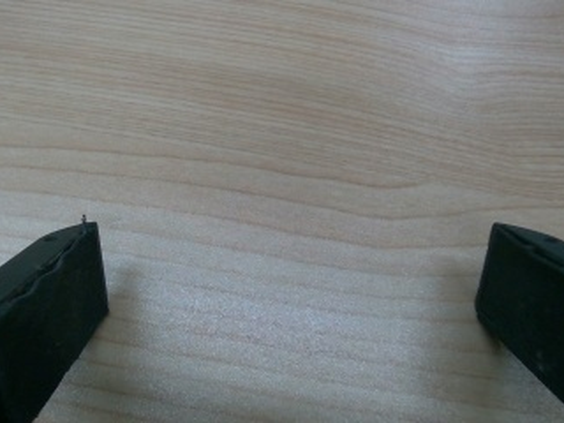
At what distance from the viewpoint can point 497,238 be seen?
8.1cm

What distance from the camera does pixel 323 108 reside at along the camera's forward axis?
0.415ft

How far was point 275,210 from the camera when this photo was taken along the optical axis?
109 mm

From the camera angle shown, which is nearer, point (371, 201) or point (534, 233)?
point (534, 233)

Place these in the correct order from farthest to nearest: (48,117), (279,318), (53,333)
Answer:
(48,117) > (279,318) > (53,333)

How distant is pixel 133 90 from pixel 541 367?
0.430ft

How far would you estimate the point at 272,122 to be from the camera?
0.403 feet

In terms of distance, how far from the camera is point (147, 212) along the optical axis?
106 mm

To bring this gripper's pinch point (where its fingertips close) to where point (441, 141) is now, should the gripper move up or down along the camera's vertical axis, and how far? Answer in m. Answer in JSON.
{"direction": "up", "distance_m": 0.028}

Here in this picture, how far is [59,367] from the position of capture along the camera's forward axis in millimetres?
65

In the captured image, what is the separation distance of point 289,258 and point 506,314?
50 mm

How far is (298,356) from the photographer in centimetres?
9.3

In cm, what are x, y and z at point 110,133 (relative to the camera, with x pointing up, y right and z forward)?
(2.5, -5.4, 11.7)

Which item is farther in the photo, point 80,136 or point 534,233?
point 80,136

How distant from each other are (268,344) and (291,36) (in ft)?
0.356

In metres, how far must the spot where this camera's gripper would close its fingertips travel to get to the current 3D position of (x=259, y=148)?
0.027

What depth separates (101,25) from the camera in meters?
0.139

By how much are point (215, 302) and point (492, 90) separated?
0.380ft

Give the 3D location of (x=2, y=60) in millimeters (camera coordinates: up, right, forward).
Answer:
(54, -99, 129)

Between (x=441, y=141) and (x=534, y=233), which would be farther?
(x=441, y=141)

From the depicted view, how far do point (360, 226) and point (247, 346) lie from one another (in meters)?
0.045

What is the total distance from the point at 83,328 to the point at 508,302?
8.4 centimetres

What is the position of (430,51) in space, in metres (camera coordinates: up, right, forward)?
(0.058, 0.054, 0.141)

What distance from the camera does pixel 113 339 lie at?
0.090m

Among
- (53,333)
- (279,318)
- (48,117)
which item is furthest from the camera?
(48,117)

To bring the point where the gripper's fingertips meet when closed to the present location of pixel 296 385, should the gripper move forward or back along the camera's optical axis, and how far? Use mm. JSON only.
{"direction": "back", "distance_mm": 23}

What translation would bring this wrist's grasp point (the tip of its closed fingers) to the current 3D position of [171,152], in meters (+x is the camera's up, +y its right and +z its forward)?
(0.025, -0.035, 0.003)
